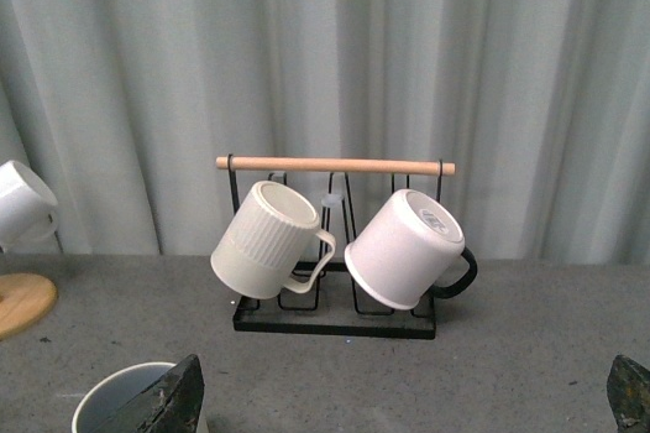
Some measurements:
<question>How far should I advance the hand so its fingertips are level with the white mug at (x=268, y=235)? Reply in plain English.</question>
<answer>Roughly 33.6 cm.</answer>
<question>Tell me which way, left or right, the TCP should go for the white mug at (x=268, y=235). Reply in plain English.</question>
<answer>I'm going with left.</answer>
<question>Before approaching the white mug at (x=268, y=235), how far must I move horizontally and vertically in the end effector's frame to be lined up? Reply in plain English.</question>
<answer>It's 9.1 cm to the left and 14.5 cm down in the gripper's frame.</answer>
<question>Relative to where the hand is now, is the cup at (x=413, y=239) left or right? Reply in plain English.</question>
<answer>Right, as far as I can tell.</answer>
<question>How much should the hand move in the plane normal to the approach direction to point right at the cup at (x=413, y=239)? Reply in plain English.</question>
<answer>In the tool frame, pointing the fingers straight at the cup at (x=413, y=239) calls for a shift of 4.3 cm to the right and 14.0 cm down.</answer>
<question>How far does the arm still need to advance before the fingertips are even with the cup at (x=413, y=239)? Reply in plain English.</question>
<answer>Estimated 32.0 cm.</answer>
